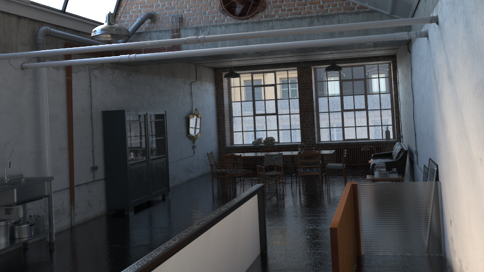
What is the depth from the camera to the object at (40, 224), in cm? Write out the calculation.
Edge pixels: (40, 213), (40, 231)
Actual size across the view ≈ 30.0 cm
Apparent size = 231 - 213 = 18 px
Focal length ≈ 520 px
Depth = focal length × actual size / apparent size = 520 × 30.0 / 18 = 866.7 cm
